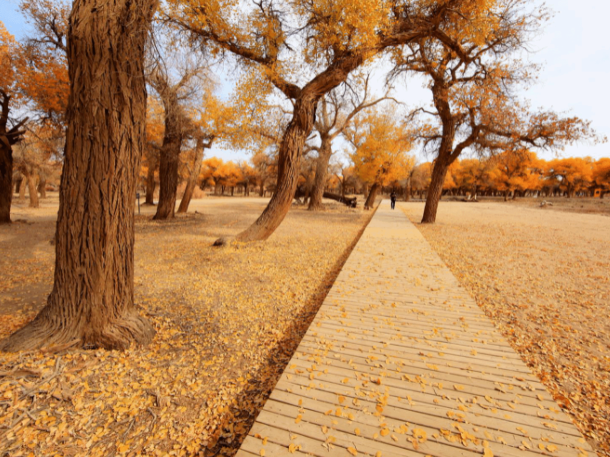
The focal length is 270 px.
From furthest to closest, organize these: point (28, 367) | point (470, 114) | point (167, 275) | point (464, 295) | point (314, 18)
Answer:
point (470, 114) > point (314, 18) > point (167, 275) > point (464, 295) > point (28, 367)

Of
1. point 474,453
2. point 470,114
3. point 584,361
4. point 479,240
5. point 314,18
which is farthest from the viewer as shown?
point 470,114

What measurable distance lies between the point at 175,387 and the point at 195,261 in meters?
4.35

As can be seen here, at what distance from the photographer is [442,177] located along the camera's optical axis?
1341 centimetres

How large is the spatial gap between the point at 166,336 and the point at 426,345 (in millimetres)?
3092

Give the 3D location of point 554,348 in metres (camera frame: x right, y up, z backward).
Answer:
(3.06, -1.48, -3.22)

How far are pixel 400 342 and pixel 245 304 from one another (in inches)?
97.1

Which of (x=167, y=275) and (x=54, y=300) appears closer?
(x=54, y=300)

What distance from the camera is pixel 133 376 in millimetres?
2660

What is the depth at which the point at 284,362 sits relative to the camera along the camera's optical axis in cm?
303

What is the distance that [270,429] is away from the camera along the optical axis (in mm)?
1967

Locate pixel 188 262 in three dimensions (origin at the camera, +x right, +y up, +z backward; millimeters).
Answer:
(-2757, -828, -6517)

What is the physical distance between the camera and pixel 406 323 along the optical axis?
11.3ft

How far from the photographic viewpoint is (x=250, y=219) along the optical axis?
52.4 feet

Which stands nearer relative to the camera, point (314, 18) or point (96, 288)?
point (96, 288)

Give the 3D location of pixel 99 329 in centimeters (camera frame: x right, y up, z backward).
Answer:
(-219, -109, -295)

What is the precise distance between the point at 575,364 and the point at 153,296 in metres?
5.76

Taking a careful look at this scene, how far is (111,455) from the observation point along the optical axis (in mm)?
1916

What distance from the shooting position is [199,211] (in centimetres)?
1951

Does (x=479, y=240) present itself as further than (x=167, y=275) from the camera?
Yes

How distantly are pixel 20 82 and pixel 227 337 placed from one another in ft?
41.5

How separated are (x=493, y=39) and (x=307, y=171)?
17.1 meters

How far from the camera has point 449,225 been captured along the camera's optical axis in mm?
13626
